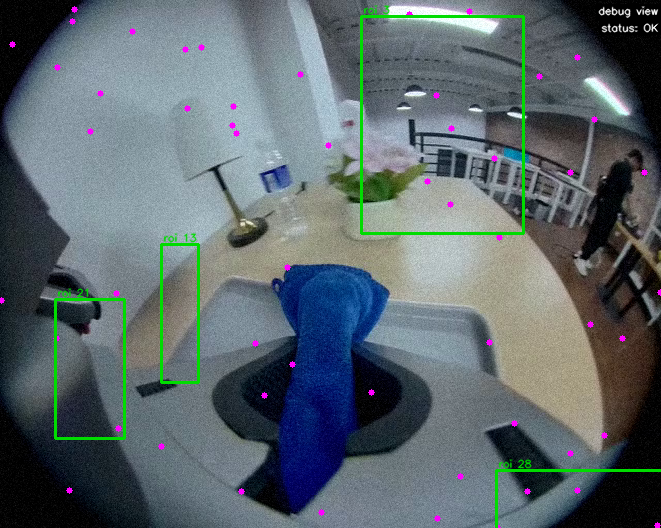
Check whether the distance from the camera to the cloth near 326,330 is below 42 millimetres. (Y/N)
N

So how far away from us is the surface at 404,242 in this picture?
That's 278 millimetres.

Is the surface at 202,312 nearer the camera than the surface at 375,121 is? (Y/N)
Y

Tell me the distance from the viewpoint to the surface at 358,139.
Depth: 189 millimetres.

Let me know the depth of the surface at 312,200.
Estimated at 548 millimetres.

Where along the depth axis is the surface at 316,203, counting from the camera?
It's about 513 millimetres away.

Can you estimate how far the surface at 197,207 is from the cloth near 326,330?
That's roughly 662 millimetres.

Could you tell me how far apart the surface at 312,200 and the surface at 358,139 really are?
Best guess: 376 millimetres.

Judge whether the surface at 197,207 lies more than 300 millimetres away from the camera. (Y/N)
Y

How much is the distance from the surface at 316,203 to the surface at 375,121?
I'd say 5345 millimetres.

